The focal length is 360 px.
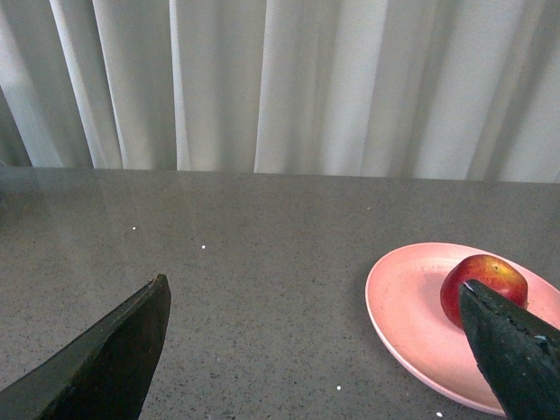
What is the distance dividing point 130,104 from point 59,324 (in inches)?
16.18

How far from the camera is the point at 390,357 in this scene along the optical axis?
14.09 inches

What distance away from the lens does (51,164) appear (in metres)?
0.738

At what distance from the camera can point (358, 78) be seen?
2.007 ft

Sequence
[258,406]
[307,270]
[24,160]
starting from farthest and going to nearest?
[24,160] → [307,270] → [258,406]

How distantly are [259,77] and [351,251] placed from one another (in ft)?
1.138

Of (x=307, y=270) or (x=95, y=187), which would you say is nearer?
(x=307, y=270)

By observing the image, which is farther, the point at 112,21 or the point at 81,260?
the point at 112,21

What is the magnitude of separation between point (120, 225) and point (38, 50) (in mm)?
354

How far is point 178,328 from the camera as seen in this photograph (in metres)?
0.386

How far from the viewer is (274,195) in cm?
64.7

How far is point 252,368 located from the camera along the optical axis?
346 millimetres

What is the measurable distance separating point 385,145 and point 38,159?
2.302 ft

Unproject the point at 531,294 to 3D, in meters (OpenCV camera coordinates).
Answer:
(0.295, 0.099, 0.419)

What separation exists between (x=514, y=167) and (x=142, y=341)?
0.803 m

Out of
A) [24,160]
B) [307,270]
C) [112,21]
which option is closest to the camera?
[307,270]

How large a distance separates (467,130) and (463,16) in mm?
190

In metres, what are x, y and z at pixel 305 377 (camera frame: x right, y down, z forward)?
(0.024, 0.159, 0.339)

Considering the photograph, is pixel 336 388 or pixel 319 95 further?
pixel 319 95

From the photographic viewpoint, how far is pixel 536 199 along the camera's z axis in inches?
25.25

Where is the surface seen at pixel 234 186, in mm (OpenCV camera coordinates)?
(-86, -45, 675)

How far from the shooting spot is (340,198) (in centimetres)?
63.6

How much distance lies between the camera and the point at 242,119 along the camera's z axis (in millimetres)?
681
